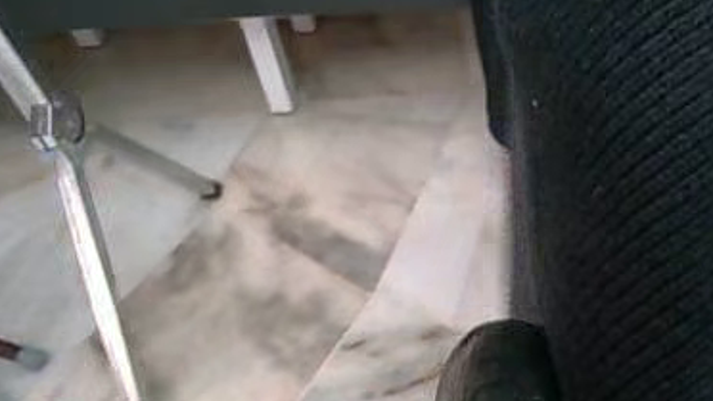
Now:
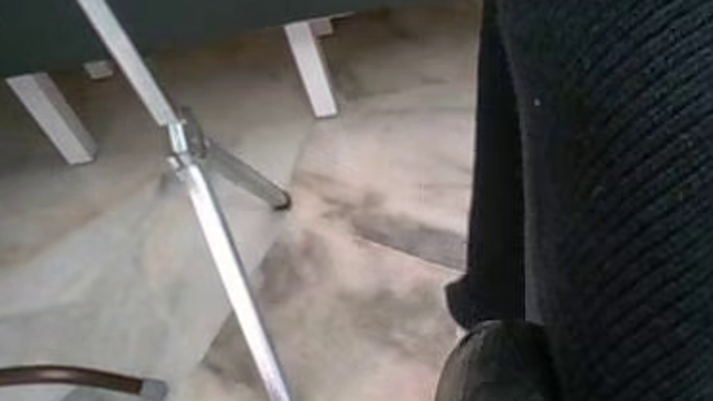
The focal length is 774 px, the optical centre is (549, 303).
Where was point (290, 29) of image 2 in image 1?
[245, 24]
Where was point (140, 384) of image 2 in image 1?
[18, 352]
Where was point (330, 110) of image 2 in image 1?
[284, 107]
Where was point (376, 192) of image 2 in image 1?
[303, 194]
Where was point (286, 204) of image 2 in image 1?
[214, 194]
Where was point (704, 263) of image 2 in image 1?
on the gripper
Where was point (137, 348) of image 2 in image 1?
[33, 315]
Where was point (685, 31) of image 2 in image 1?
on the gripper
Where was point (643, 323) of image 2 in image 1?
on the gripper
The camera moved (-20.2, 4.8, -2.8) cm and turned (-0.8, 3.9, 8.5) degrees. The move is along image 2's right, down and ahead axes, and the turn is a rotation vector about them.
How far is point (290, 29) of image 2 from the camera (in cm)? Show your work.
Match in image 1: (245, 24)
Lens distortion: small
Corrected for the turn = (245, 24) rotated by (0.8, -3.9, -8.5) degrees = (140, 57)
Shift in x = 140 - 290 = -150 px
Pixels from centre = 140 - 549 = -409 px
Depth = (focal length · move right - pixels from centre · move ahead) / shift = (774 · (-20.2) - (-409) · (-2.8)) / (-150) = (-15634.8 - 1145.2) / (-150) = -16780 / (-150) = 111.9 cm
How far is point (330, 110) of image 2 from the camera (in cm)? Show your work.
Match in image 1: (284, 107)
Lens distortion: small
Corrected for the turn = (284, 107) rotated by (0.8, -3.9, -8.5) degrees = (195, 137)
Shift in x = 195 - 330 = -135 px
Pixels from centre = 195 - 549 = -354 px
Depth = (focal length · move right - pixels from centre · move ahead) / shift = (774 · (-20.2) - (-354) · (-2.8)) / (-135) = (-15634.8 - 991.2) / (-135) = -16626 / (-135) = 123.2 cm
